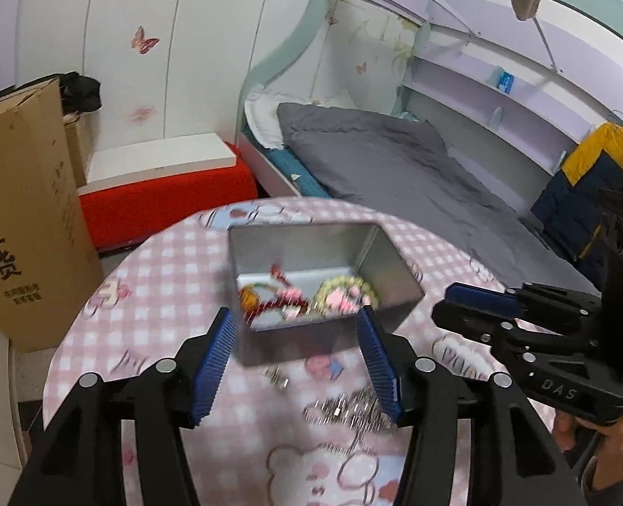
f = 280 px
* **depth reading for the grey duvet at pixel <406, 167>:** 1104 millimetres
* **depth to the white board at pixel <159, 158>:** 967 millimetres
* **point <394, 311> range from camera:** 201 millimetres
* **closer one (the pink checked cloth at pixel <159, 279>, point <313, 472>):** point <313, 472>
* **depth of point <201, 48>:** 898 millimetres
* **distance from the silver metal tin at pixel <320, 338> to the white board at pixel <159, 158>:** 1093 millimetres
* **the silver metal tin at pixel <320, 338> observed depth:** 190 millimetres
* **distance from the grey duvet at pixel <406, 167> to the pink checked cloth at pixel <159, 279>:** 1105 millimetres
